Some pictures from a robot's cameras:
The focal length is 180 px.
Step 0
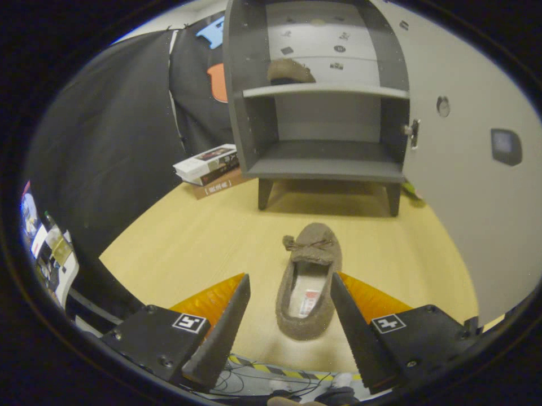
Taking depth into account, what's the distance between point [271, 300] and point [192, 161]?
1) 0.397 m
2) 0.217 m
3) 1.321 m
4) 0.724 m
2) 0.217 m

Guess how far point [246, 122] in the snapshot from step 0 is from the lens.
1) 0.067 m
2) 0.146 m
2) 0.146 m

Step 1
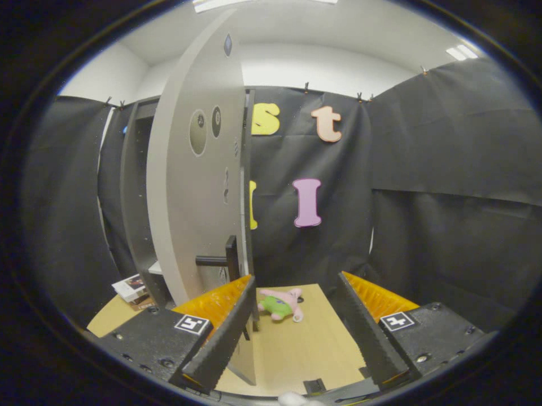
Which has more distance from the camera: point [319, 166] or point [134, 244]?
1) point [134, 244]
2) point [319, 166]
2) point [319, 166]

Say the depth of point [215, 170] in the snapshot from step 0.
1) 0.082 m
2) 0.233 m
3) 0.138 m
2) 0.233 m

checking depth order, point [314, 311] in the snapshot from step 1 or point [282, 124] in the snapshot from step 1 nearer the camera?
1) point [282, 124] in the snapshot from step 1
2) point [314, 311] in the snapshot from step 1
2) point [314, 311] in the snapshot from step 1

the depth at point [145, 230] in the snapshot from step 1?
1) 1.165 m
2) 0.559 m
2) 0.559 m

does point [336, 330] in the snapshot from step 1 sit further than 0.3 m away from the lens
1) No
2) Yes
2) Yes

